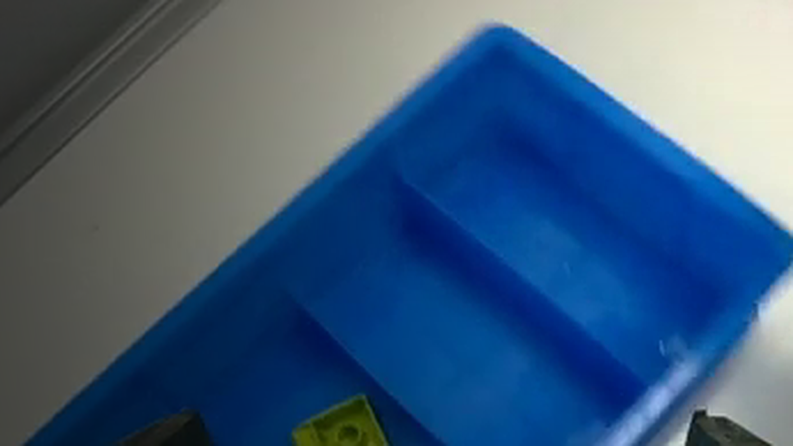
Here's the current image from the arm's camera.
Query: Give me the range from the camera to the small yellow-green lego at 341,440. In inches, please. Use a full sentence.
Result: From where the picture was taken, the small yellow-green lego at 341,440 is about 18.0 inches away.
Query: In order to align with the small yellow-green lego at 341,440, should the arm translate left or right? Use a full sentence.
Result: The small yellow-green lego at 341,440 lies to the gripper's left.
